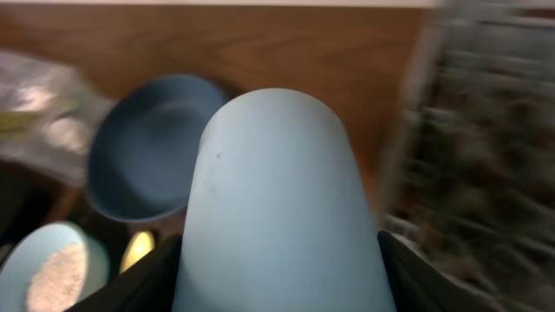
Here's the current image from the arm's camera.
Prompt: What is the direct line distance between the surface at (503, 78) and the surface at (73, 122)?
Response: 23.6 inches

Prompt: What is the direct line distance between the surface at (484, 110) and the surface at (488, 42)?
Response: 3.2 inches

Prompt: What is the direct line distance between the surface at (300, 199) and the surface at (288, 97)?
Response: 1.6 inches

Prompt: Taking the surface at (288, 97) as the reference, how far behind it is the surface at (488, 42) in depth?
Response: 8.4 inches

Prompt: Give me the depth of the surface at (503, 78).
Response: 12.3 inches

